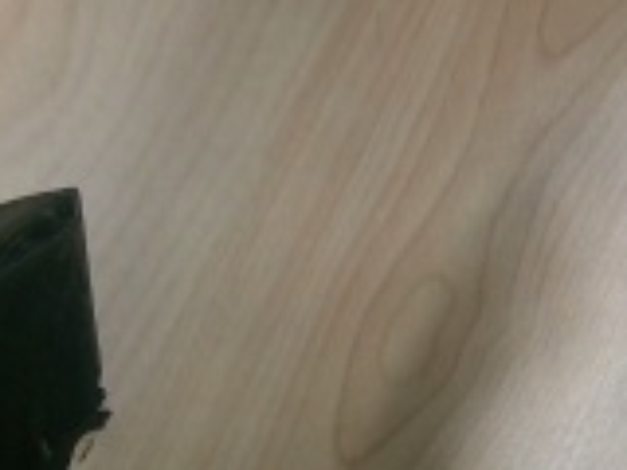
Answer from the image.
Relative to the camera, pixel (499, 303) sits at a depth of 182 mm.
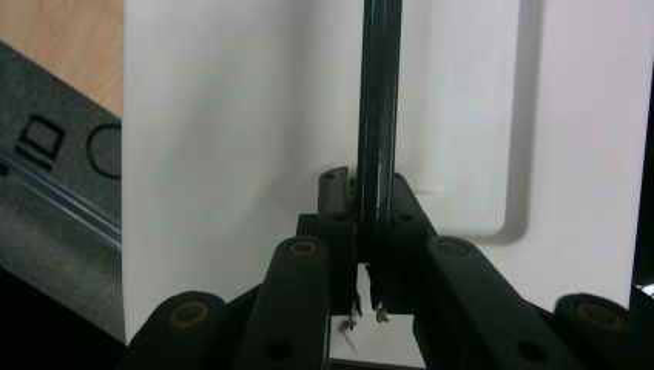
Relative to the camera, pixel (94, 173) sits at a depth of 1043 mm.
